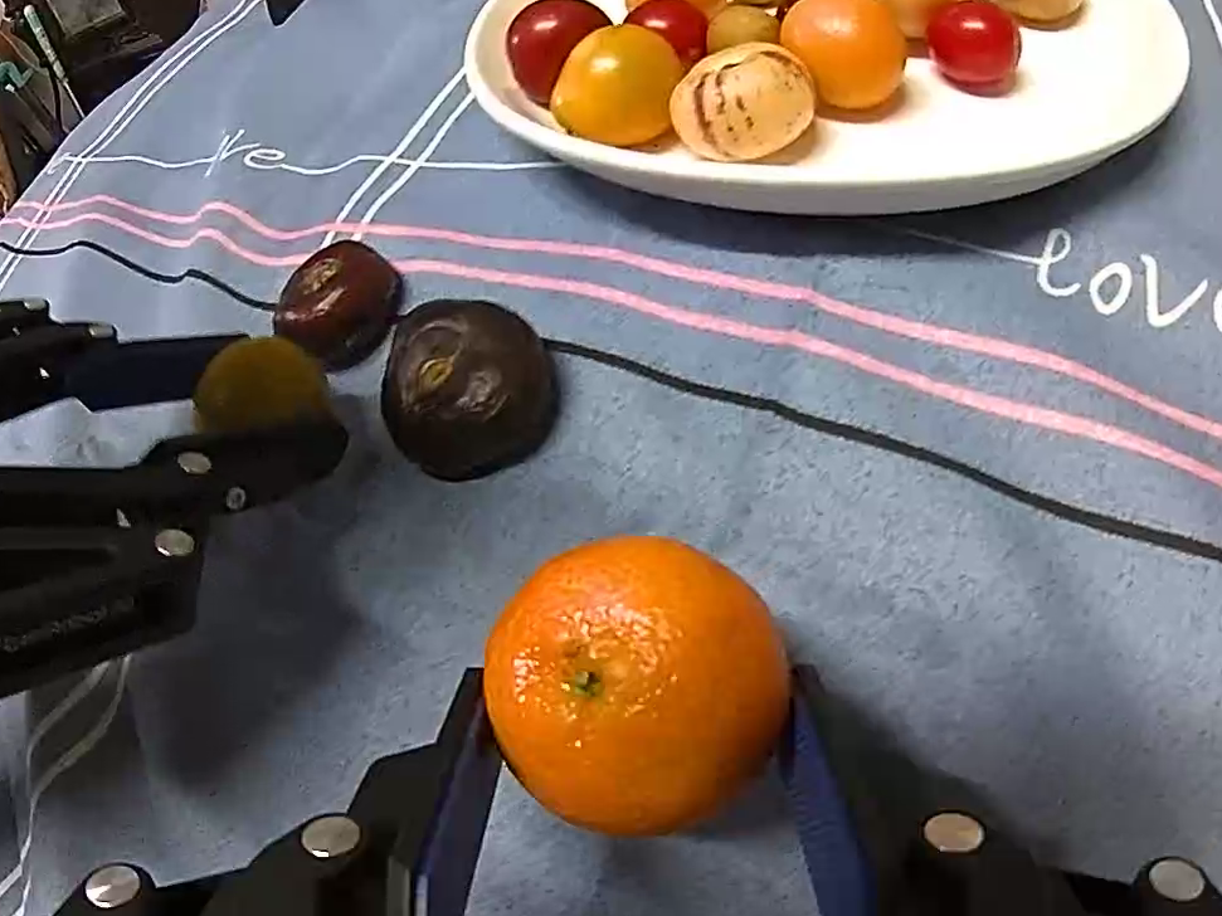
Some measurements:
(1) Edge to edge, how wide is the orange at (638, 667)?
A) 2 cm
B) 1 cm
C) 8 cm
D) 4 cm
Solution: D
